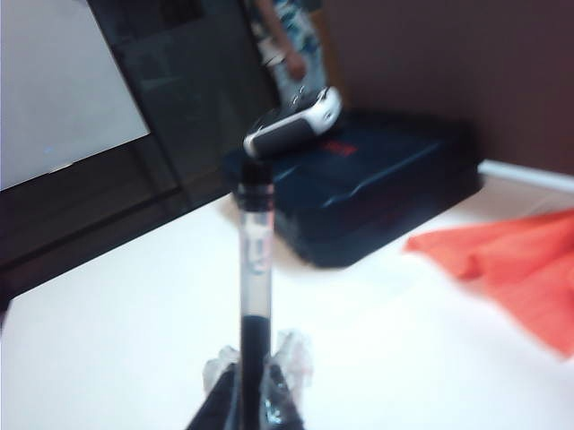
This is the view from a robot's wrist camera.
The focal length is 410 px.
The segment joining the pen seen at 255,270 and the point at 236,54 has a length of 2.7 m.
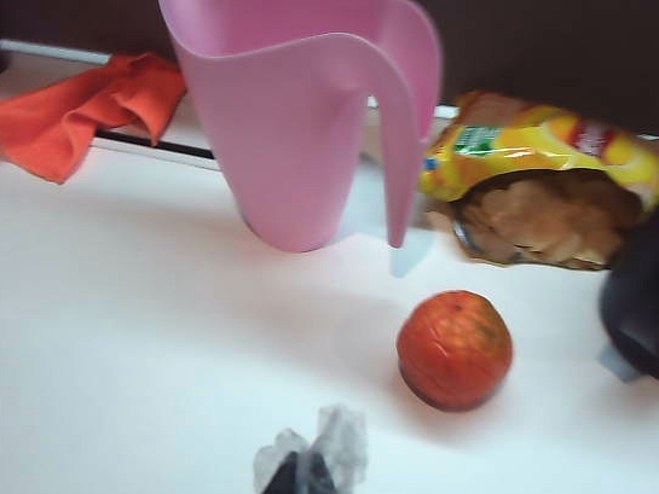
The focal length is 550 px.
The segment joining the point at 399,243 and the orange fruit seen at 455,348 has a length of 0.1 m.
